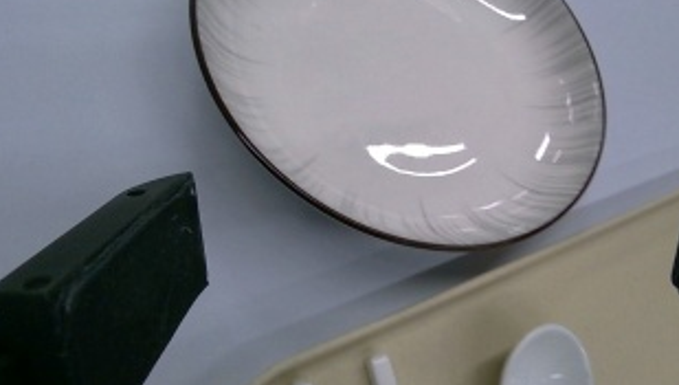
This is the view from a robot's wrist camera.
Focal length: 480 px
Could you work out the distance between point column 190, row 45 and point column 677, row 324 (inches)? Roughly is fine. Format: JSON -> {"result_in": 10}
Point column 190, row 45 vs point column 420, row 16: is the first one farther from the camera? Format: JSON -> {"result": false}
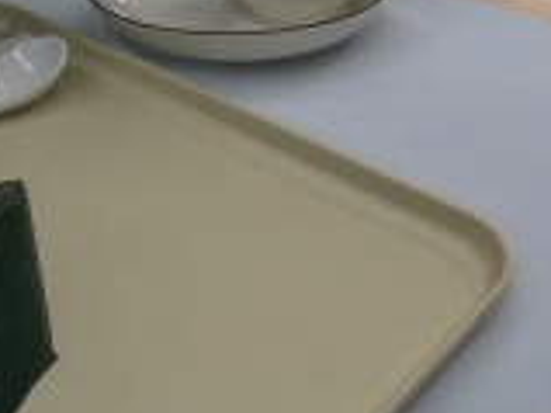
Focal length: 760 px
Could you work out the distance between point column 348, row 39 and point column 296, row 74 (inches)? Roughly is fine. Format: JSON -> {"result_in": 2}
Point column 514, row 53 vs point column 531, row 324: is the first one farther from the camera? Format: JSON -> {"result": true}
